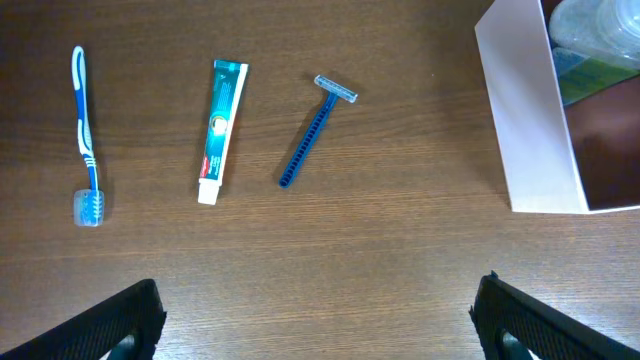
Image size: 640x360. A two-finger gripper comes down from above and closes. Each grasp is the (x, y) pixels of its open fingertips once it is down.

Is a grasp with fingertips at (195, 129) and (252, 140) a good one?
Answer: Yes

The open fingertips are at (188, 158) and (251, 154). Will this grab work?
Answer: Yes

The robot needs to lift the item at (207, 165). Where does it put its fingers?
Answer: [[203, 128], [244, 135]]

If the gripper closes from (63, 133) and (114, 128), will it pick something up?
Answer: Yes

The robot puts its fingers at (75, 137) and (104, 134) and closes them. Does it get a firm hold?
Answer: Yes

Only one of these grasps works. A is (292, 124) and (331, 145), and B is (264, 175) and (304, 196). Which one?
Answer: A

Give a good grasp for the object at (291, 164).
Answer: [[298, 113], [343, 125]]

